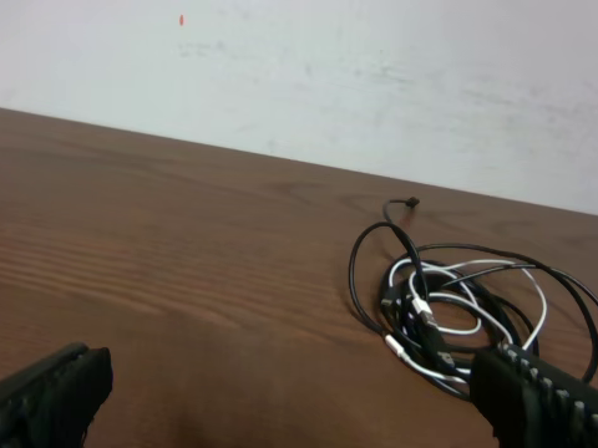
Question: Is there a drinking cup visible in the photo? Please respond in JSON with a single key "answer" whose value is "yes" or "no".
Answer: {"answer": "no"}

Question: Which is nearer to us in this shot, the surface at 467,93 or the surface at 106,268?
Answer: It looks like the surface at 106,268 is nearer.

Question: Judge whether the surface at 475,154 lies more than 10 inches away from the camera.
Answer: Yep.

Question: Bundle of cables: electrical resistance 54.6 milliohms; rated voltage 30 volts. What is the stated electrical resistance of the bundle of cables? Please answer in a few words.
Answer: 54.6 milliohms

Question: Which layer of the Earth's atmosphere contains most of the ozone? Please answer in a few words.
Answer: The stratosphere

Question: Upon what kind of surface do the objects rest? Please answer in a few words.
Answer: A brown wood-grain surface

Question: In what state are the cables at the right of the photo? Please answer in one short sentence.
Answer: The cables are loosely coiled and tangled together.

